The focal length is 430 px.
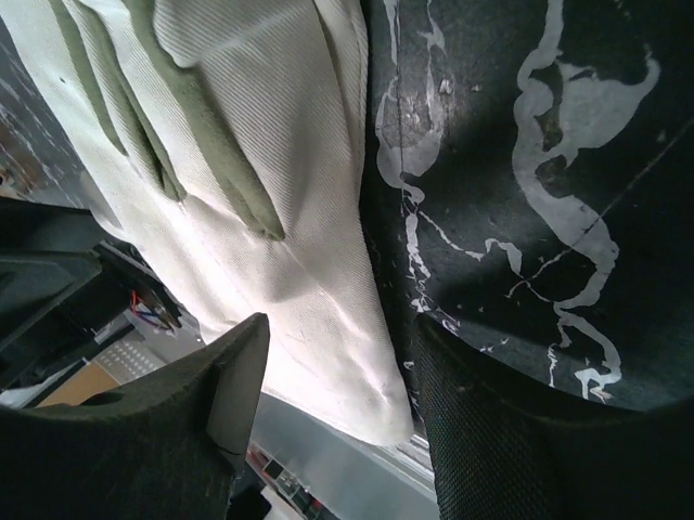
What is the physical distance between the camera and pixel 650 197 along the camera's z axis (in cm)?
8.2

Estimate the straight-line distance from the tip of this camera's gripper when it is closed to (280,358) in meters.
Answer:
0.061

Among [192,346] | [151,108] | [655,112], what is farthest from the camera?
[192,346]

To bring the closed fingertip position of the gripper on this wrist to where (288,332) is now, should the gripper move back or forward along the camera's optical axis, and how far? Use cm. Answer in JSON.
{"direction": "forward", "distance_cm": 2.2}

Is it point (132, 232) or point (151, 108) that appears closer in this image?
point (151, 108)

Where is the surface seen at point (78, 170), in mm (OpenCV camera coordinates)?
(-218, -76, 341)

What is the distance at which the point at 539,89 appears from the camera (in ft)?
0.268

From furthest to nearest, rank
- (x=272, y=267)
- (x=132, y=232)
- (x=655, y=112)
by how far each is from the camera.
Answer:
(x=132, y=232)
(x=272, y=267)
(x=655, y=112)

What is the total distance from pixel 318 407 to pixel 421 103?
175 millimetres

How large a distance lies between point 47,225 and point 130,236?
8.0cm

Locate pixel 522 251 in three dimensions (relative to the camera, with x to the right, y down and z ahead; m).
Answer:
(0.045, -0.003, 0.111)

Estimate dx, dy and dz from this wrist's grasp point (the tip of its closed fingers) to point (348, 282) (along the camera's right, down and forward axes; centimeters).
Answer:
(0.3, -1.4, -0.4)

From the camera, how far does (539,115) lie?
0.085 meters

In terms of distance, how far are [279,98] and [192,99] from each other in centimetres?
2.2

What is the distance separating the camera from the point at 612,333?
0.109 meters

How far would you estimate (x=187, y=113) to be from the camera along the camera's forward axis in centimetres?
10.9

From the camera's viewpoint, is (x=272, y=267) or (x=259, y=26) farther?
(x=272, y=267)

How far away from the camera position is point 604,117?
78mm

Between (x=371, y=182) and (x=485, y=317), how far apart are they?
5.7 centimetres

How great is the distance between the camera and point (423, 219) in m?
0.126

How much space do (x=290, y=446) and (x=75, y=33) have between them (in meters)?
0.535

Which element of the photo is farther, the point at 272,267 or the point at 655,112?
the point at 272,267

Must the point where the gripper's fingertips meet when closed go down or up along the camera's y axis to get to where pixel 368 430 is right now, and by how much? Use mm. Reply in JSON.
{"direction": "down", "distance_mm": 67}

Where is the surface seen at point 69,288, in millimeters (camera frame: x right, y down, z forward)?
(-141, 12, 214)

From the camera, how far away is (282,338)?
0.177m

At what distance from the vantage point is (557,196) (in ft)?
0.309

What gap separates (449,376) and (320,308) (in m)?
0.066
